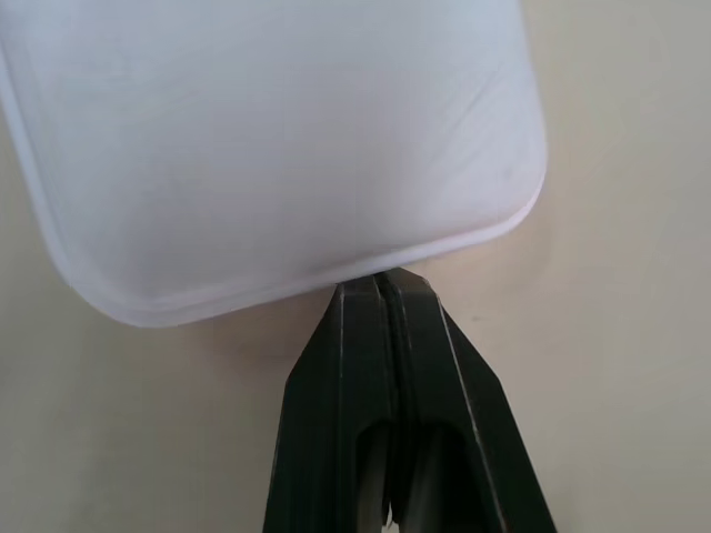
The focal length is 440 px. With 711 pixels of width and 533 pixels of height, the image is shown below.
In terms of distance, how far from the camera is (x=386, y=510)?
0.207 feet

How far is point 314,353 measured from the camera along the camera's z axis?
0.207ft

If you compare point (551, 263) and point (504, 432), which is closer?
point (504, 432)

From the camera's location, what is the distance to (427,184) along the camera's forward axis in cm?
8.5

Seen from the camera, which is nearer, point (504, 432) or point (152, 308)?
point (504, 432)

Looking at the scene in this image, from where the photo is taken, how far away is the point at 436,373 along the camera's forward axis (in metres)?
0.060

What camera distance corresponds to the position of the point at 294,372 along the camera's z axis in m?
0.062

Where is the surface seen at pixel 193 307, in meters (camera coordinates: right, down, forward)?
(-0.028, 0.007, 0.080)

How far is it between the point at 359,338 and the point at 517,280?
48 mm

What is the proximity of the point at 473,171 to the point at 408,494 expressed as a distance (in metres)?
0.059

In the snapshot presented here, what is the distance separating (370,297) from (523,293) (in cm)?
4.3

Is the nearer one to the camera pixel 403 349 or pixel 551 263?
pixel 403 349

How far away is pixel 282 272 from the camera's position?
3.11 inches

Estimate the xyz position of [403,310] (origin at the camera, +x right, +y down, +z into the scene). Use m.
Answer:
(0.008, 0.007, 0.068)

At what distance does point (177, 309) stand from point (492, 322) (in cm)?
6.4

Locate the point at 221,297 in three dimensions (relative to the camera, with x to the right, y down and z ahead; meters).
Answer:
(-0.023, 0.006, 0.080)

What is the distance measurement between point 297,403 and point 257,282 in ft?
0.092

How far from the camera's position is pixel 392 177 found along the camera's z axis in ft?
0.276

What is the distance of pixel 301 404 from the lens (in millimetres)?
58

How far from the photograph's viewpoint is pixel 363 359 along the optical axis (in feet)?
0.201
